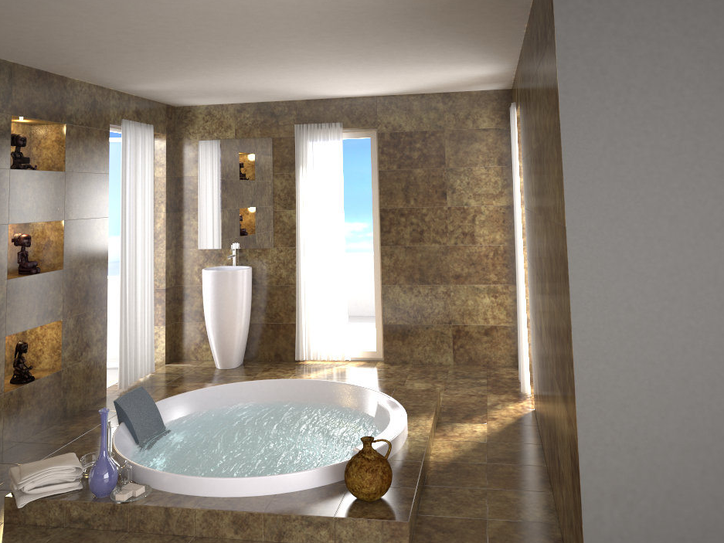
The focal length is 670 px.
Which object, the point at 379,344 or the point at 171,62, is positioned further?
the point at 379,344

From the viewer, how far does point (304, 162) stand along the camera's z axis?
251 inches

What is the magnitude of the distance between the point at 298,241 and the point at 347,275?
269 centimetres

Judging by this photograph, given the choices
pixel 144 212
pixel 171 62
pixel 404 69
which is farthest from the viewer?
pixel 144 212

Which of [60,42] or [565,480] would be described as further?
[60,42]

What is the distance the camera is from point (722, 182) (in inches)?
88.4

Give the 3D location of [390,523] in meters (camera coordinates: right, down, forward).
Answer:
(0.13, 1.08, 3.25)

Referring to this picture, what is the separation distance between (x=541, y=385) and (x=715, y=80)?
2375 mm

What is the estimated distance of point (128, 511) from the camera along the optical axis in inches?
137

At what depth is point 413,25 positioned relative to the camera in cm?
354

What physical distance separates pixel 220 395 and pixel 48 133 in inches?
91.3

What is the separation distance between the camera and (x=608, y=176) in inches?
90.9

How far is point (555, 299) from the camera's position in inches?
114

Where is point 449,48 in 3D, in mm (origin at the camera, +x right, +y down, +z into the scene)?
(572, -1437, 4167)

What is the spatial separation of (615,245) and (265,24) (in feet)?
7.14

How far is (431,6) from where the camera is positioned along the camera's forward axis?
3180 mm

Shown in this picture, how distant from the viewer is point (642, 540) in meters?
2.44

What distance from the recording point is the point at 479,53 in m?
4.36

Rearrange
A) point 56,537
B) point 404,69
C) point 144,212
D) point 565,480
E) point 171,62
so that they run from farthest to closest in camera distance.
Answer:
point 144,212 → point 404,69 → point 171,62 → point 56,537 → point 565,480

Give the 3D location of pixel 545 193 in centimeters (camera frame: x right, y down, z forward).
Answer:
(85, -36, 310)

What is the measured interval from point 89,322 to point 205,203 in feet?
5.67

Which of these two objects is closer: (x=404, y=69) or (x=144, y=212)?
(x=404, y=69)

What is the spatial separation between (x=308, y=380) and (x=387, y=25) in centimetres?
277
